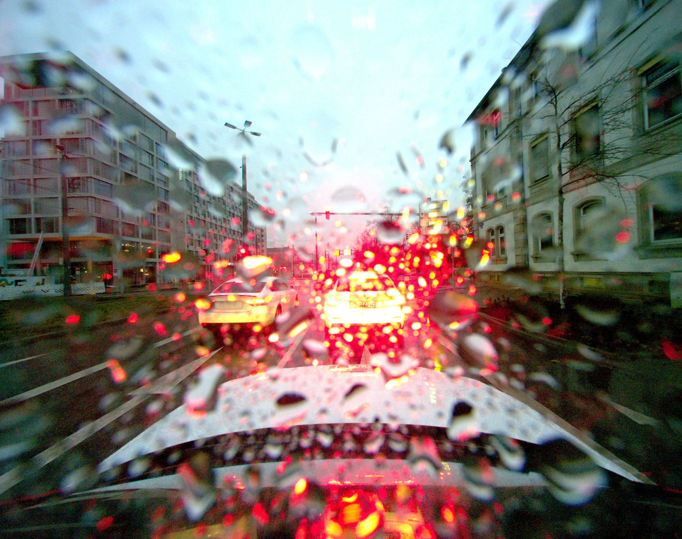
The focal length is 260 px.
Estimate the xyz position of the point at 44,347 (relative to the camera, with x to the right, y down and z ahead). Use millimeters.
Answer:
(-6770, 1768, 5727)

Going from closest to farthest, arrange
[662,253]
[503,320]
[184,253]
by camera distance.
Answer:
[503,320]
[662,253]
[184,253]

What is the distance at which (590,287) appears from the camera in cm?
1020

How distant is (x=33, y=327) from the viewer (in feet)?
24.5

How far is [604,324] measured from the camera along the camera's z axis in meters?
5.24

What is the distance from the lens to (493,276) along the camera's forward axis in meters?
17.1

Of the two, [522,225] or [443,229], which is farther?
[443,229]

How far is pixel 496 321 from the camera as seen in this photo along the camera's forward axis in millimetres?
7071

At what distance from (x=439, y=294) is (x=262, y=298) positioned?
37.8ft

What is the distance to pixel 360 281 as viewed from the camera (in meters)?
5.33

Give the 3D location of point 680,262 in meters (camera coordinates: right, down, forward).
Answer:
(9.74, -0.16, 7.43)

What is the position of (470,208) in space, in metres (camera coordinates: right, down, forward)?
(7.81, -3.72, 16.00)

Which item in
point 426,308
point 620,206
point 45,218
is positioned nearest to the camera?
point 426,308

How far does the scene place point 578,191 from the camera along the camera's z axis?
10.7m

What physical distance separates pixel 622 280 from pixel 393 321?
9562 millimetres

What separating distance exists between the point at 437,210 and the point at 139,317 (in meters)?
16.2

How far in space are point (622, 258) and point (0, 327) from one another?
66.9 ft

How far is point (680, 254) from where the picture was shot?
293 inches

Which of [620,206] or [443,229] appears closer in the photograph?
[620,206]

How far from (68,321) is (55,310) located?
20.6 ft

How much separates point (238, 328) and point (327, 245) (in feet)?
212

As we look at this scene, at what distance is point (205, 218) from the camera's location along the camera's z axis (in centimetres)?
6866

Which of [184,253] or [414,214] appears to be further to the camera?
[184,253]
